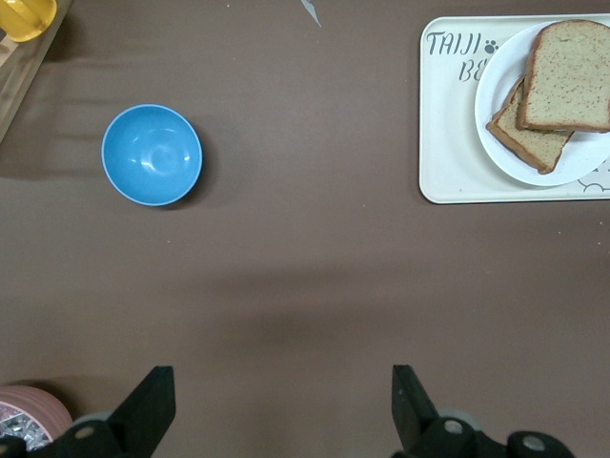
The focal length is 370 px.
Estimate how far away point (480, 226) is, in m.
0.57
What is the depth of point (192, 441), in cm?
60.6
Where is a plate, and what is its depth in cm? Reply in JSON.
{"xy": [587, 150], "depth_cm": 56.4}
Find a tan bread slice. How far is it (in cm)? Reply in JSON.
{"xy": [566, 97], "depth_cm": 49.6}
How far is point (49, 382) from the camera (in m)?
0.59
